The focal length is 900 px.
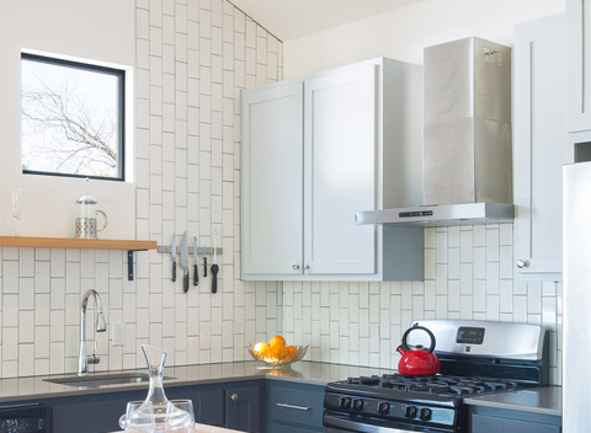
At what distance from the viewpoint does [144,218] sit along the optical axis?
15.5 feet

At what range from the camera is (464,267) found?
4290 millimetres

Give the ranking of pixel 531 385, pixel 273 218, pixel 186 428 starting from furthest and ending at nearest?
pixel 273 218, pixel 531 385, pixel 186 428

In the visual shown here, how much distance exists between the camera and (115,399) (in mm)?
3847

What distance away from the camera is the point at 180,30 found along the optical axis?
4944 mm

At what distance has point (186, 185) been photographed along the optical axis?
16.1 ft

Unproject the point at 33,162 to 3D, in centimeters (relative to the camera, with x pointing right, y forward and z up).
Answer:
(-127, 440, 26)

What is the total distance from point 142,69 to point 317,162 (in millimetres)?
1046

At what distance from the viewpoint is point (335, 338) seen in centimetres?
491

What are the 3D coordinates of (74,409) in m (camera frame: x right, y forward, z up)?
(-0.93, 3.72, -0.81)

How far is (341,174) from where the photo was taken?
176 inches

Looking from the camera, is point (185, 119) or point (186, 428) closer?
point (186, 428)

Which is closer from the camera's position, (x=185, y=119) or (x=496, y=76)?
(x=496, y=76)

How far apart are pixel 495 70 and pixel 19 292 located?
241cm

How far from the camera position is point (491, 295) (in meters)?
4.15

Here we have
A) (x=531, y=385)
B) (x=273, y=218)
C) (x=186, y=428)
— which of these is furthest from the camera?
(x=273, y=218)

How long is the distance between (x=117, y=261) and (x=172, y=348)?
57 centimetres

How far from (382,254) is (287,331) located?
46.6 inches

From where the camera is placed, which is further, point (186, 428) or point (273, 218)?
point (273, 218)

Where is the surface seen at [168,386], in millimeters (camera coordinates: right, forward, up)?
(-578, 4019, -774)

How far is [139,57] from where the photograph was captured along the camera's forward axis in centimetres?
476

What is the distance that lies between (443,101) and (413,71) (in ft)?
1.92

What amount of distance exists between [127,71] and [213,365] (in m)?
1.63
